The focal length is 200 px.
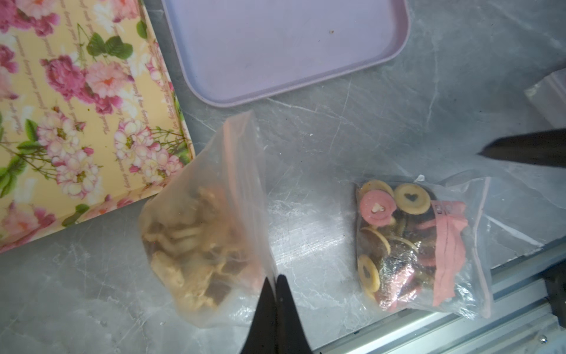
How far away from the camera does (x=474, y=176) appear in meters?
0.221

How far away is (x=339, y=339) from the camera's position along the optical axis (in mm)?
214

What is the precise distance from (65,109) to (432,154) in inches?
14.07

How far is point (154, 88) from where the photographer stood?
18.1cm

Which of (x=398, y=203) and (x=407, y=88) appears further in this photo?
(x=407, y=88)

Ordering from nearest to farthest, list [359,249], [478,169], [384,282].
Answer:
1. [384,282]
2. [359,249]
3. [478,169]

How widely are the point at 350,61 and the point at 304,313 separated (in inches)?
9.71

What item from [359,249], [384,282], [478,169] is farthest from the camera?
[478,169]

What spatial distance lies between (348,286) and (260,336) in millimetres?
182

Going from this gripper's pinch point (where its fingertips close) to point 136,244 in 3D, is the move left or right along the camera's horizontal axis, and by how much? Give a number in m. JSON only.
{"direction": "left", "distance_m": 0.133}

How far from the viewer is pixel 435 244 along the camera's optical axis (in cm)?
17.8

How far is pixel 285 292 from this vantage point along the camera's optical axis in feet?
0.265

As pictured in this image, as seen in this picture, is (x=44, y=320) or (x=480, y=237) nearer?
(x=44, y=320)

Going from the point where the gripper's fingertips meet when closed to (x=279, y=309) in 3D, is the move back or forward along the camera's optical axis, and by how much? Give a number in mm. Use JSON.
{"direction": "back", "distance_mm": 23}

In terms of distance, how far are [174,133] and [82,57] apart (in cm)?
9.7

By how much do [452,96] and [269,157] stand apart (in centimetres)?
21.0

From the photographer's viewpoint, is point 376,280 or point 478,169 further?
point 478,169

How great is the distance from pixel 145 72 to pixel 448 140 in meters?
0.313

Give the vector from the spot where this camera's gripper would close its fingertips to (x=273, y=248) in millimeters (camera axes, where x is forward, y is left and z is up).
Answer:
(106, 4, -20)

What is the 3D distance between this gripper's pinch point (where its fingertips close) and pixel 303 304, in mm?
138

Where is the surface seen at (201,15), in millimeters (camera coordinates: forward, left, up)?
(184, 70, 137)

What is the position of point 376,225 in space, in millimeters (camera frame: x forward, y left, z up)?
(183, -92, -45)

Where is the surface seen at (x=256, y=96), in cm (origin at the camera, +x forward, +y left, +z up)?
(18.2, 1.9, 6.6)

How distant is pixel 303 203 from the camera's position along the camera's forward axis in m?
0.203

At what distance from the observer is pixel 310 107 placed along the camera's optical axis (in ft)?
0.657

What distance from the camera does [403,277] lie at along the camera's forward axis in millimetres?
177

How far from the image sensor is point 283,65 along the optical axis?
0.634ft
